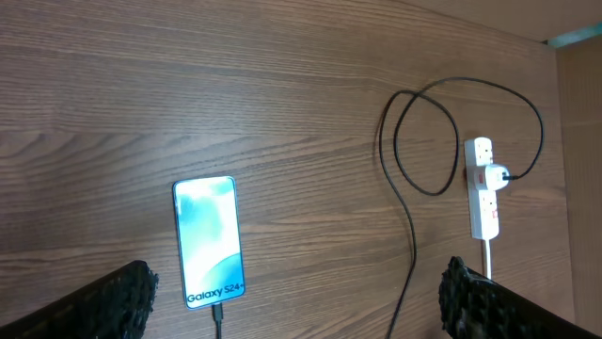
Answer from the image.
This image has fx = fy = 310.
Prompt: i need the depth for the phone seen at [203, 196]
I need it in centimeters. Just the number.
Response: 38.3

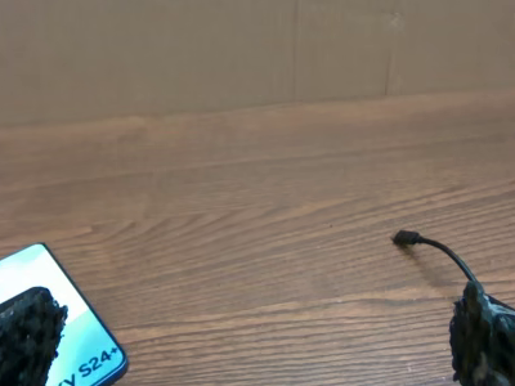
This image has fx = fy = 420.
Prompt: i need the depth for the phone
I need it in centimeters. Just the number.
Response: 25.5

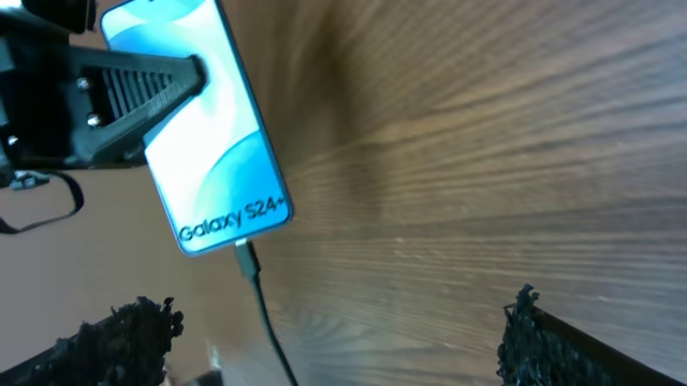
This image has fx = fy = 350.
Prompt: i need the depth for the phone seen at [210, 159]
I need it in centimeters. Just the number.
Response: 20.2

